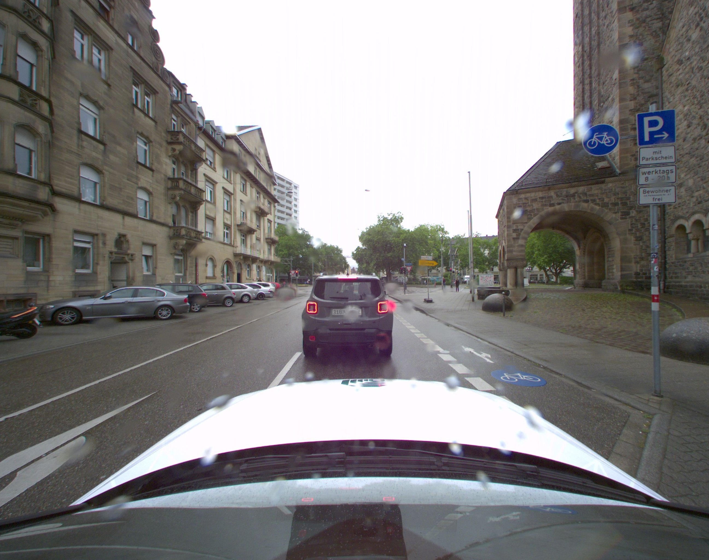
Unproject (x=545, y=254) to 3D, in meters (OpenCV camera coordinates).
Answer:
(40.72, -5.26, 58.14)

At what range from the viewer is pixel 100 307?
32.7 feet

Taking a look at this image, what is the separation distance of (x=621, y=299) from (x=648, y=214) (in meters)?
5.62

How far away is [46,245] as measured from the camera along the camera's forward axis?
12.4m

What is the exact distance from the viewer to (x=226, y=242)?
29.7 meters

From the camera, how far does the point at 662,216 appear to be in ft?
44.8

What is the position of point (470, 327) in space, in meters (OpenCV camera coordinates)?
(3.46, 1.53, 8.26)

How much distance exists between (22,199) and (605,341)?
20072 mm

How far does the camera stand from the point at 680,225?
1279 cm

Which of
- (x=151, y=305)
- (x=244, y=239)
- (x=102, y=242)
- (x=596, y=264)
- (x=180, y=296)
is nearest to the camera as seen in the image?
(x=151, y=305)

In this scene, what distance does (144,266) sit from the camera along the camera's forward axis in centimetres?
1880

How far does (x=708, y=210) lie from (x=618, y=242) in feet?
12.2

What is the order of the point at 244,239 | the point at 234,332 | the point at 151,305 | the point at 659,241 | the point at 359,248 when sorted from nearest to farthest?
the point at 234,332 → the point at 151,305 → the point at 659,241 → the point at 244,239 → the point at 359,248

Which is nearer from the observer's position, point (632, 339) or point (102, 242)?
point (632, 339)

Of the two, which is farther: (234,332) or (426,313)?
(426,313)

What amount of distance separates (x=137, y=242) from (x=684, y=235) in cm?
3057

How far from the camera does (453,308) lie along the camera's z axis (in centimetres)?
1299

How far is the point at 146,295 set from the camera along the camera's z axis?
1097 centimetres

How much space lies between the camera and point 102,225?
14934 mm

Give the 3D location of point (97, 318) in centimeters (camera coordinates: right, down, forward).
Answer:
(-985, 149, 996)

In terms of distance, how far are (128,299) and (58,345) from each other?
397 cm

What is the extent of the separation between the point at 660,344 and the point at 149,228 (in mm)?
24681

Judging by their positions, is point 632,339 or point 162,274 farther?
point 162,274
